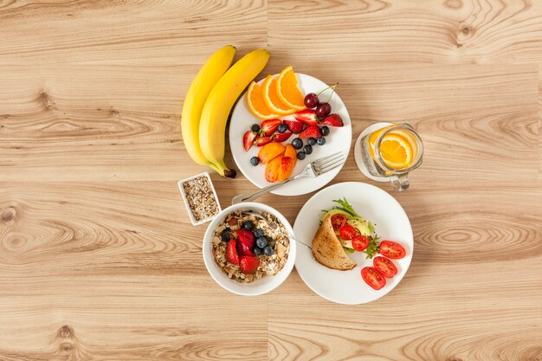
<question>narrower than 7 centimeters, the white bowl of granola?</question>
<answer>no</answer>
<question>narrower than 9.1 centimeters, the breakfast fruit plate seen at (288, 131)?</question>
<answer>no</answer>
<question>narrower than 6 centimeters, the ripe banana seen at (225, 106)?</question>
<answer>yes</answer>
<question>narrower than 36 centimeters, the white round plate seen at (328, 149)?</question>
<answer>yes</answer>
